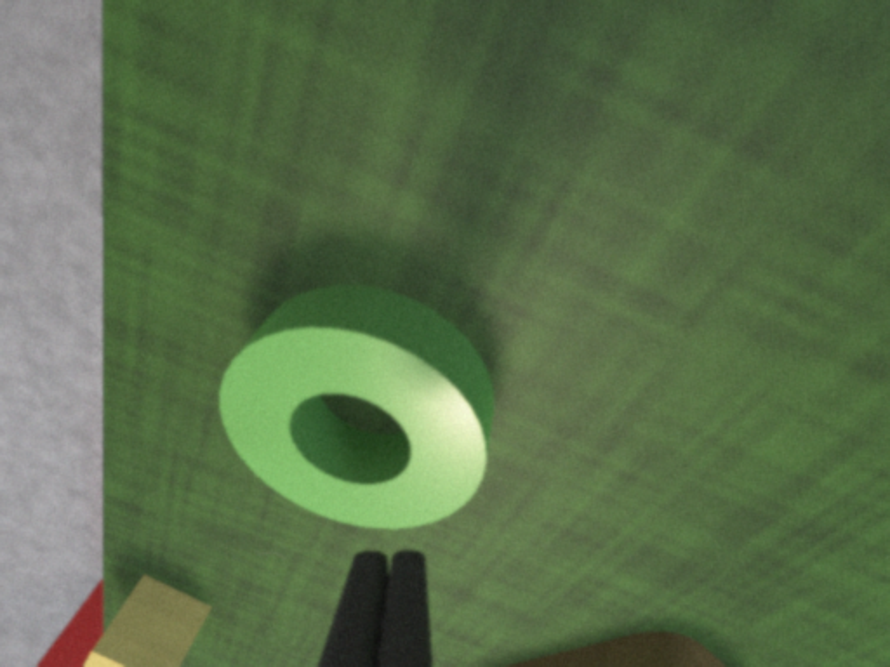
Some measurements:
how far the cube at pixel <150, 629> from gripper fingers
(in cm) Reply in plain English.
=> Straight-line range from the fingertips to the cube at pixel <150, 629>: 18.2 cm.
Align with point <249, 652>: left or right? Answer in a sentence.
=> Point <249, 652> lies to the gripper's left.
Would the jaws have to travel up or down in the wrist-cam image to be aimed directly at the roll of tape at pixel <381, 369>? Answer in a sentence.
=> To aim directly at the roll of tape at pixel <381, 369>, the end effector must shift, in its own camera frame, up.
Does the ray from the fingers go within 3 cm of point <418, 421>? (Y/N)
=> Y
